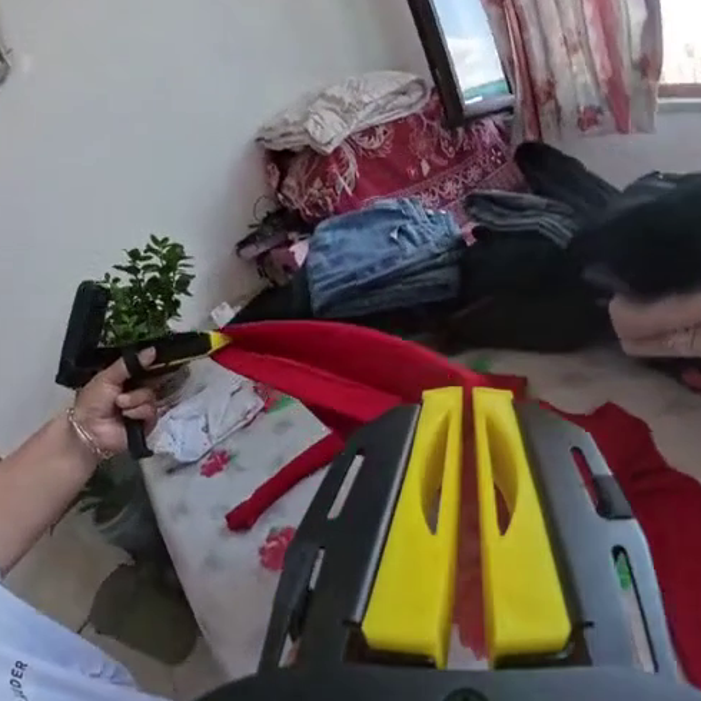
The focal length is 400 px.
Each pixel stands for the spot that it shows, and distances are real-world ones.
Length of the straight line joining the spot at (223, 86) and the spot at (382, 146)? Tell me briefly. Estimated: 0.79 m.
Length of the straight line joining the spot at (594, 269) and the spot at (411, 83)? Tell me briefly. Estimated: 1.38 m.
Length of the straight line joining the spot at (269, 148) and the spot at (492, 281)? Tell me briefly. Estimated: 1.36 m.
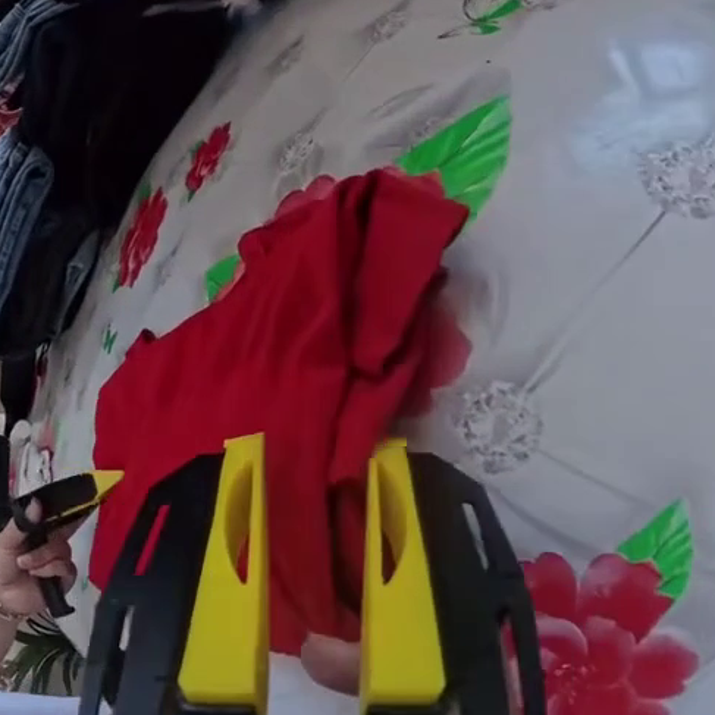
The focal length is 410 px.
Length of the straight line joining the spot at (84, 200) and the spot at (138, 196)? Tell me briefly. Estimated: 0.12 m.
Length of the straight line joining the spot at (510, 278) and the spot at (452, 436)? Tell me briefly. Estimated: 0.07 m.
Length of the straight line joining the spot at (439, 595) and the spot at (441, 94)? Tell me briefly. Estimated: 0.24 m.
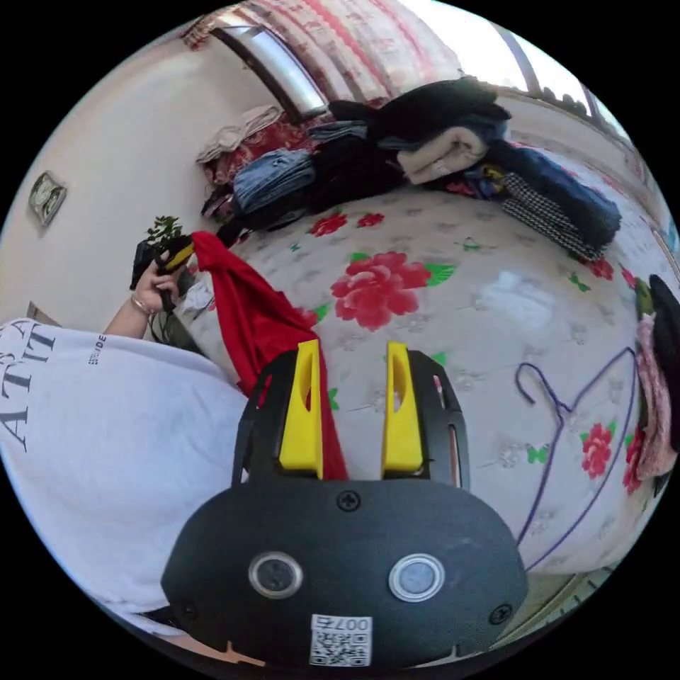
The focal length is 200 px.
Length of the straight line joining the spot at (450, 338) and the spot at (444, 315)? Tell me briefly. Estimated: 0.04 m.
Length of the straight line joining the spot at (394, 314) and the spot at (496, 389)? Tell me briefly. Estimated: 0.21 m.
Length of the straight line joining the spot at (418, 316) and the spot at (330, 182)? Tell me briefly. Estimated: 0.67 m.
